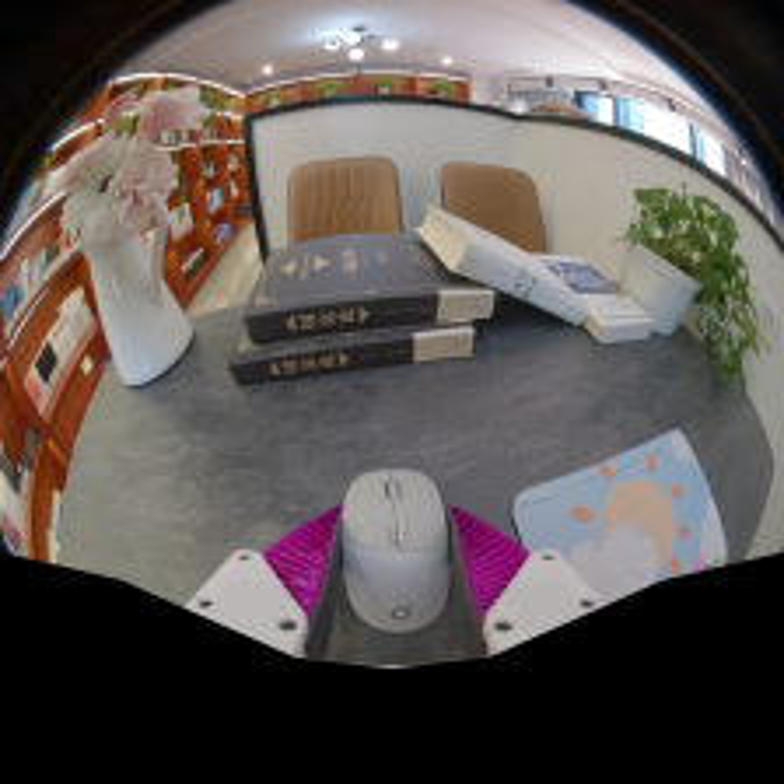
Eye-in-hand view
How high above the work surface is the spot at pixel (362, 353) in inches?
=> 0.8 inches
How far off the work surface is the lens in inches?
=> 7.8 inches
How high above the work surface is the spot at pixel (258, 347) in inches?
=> 1.3 inches
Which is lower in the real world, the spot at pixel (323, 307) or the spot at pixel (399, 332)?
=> The spot at pixel (399, 332)
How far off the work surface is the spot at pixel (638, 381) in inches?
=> 0.0 inches
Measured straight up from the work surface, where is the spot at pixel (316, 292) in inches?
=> 2.7 inches
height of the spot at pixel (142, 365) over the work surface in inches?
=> 1.0 inches
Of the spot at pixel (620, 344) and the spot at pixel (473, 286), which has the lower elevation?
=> The spot at pixel (620, 344)
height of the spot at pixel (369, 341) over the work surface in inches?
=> 1.2 inches
